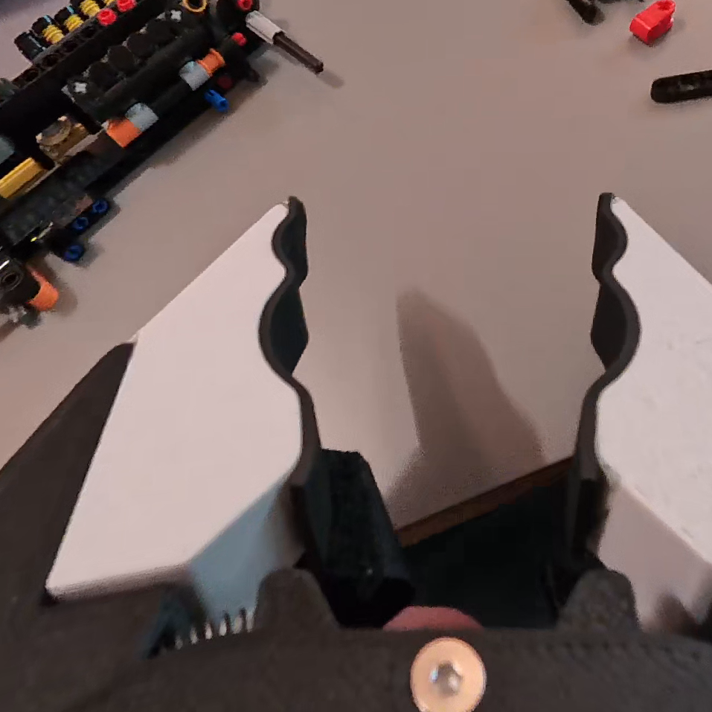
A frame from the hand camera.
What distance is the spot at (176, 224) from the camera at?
Approximately 21.3 cm.
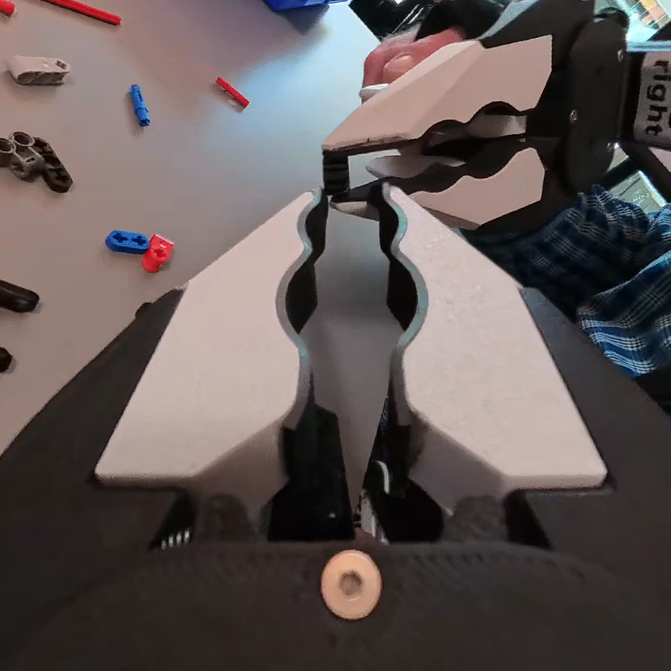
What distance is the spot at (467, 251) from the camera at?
Approximately 10.2 cm.
